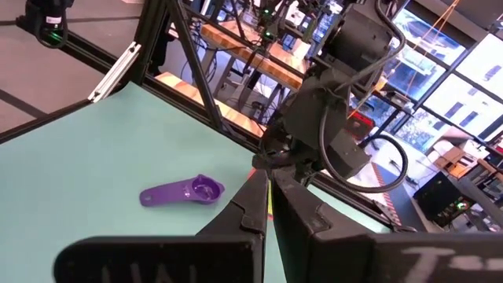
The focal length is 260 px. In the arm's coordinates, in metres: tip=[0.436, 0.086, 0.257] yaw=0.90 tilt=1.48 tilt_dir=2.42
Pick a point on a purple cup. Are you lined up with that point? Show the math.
Purple cup: at (185, 191)
Going straight down, the gripper lands: below the image
Offset right in the image ≈ -0.013 m
Offset up in the image ≈ 0.232 m
Image right, in the arm's axes = (cos(yaw), sin(yaw)) = (cos(0.90), sin(0.90)) = (0.622, 0.783)
Image up, in the arm's axes = (-sin(yaw), cos(yaw)) = (-0.783, 0.622)
Move = offset right × image right + offset up × image up = -0.013 × (0.622, 0.783) + 0.232 × (-0.783, 0.622) = (-0.190, 0.134) m
Goal = tip + move = (0.436, 0.086) + (-0.190, 0.134) = (0.246, 0.220) m
Length of the move = √((-0.190)² + 0.134²) = 0.232 m
Lined up (within 0.02 m)? 0.232 ≥ 0.02, so no
